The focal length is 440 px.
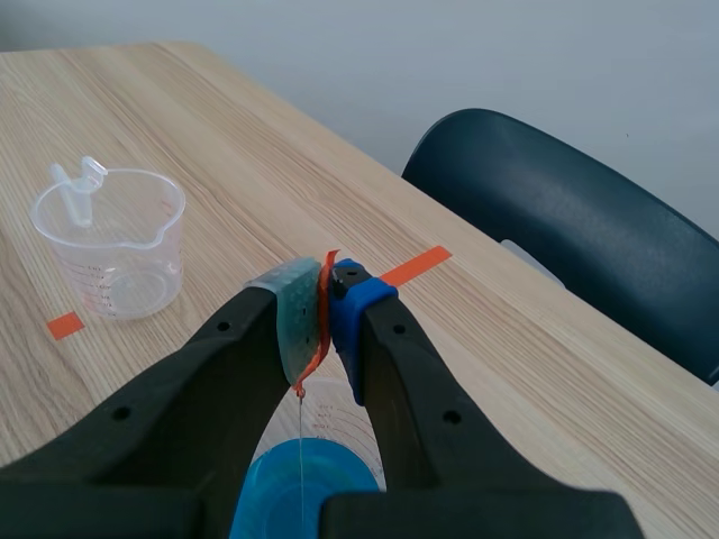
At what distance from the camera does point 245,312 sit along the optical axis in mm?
93

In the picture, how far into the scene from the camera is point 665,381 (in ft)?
1.223

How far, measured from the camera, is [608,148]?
980 millimetres

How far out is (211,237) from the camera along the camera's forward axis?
0.416m

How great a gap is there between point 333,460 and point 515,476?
21.3 centimetres

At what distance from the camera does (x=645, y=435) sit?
33.0cm

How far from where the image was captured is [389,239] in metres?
0.456

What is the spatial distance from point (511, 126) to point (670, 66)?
1.857ft

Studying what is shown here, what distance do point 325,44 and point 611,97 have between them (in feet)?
2.010

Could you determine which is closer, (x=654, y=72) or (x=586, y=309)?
(x=586, y=309)

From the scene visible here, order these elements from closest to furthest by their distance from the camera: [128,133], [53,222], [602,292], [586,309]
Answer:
[53,222] → [586,309] → [602,292] → [128,133]

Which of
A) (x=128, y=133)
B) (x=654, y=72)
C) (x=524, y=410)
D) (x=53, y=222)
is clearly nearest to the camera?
(x=53, y=222)

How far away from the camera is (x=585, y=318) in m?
0.415

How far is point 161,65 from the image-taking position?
0.693m

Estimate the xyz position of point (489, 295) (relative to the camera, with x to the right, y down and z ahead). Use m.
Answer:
(0.116, 0.027, 0.417)

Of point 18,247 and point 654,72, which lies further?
point 654,72

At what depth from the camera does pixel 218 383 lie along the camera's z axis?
0.080 meters

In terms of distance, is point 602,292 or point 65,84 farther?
point 65,84

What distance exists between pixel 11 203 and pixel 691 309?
652mm

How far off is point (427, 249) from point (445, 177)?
172 mm

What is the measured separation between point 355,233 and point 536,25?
67.9 cm

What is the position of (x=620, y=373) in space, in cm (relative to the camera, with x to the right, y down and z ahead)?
(21.7, 9.1, 37.2)

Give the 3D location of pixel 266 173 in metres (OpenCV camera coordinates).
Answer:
(-0.116, -0.109, 0.511)
